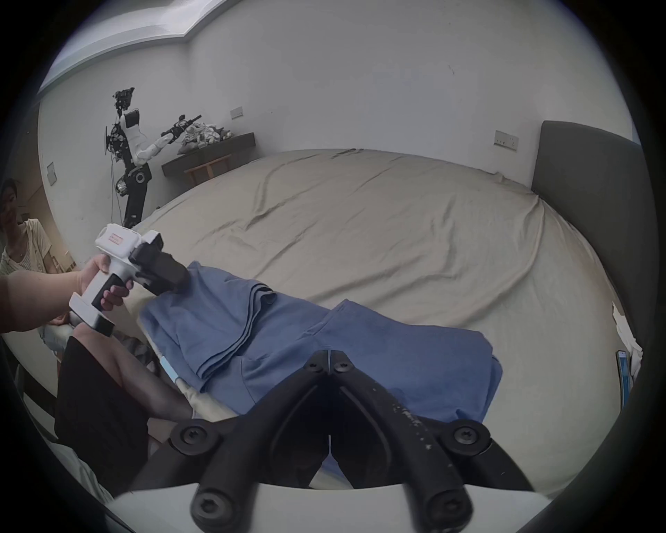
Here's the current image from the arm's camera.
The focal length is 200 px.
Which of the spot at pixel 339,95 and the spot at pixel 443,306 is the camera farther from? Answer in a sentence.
It would be the spot at pixel 339,95.
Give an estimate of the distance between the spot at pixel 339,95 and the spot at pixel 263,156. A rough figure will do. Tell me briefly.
0.91 metres
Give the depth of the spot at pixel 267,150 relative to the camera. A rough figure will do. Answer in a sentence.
The camera is 1.52 metres from the spot at pixel 267,150.
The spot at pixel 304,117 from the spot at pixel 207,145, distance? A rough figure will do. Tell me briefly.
Close to 0.80 metres.
